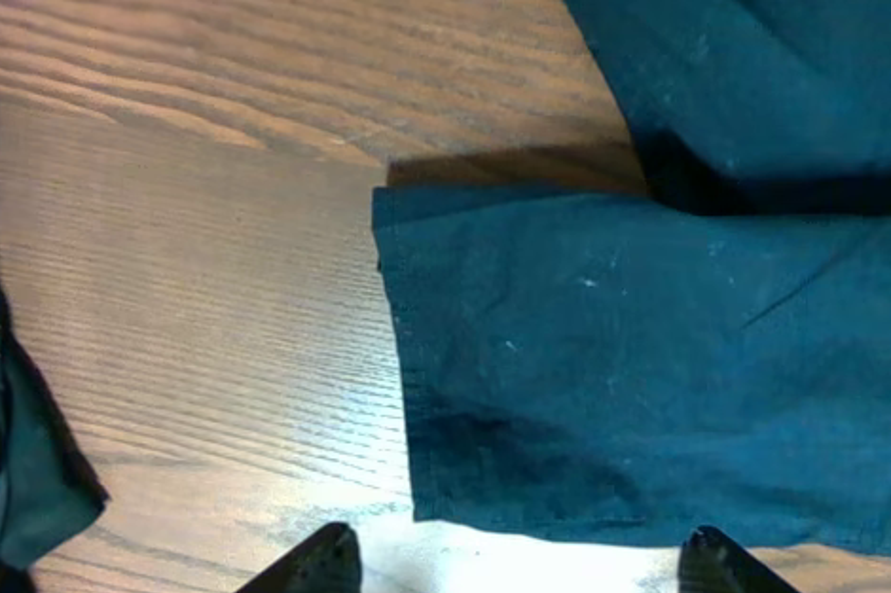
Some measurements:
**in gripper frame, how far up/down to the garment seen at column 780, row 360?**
0.066 m down

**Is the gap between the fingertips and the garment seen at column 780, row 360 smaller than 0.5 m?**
Yes

